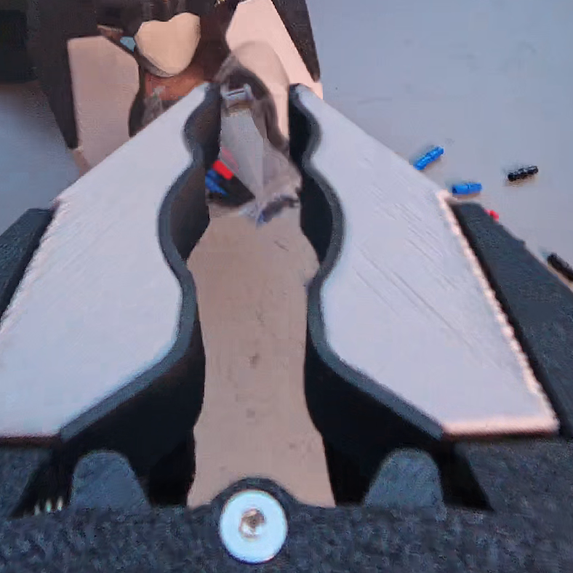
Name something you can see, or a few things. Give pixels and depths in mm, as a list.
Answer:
- bag (260, 169): 209 mm

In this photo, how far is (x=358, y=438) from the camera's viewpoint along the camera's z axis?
7.9cm

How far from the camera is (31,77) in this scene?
315 mm

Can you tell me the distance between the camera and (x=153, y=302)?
0.080 m

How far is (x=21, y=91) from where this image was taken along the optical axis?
31.6cm

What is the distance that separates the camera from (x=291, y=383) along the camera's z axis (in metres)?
0.270
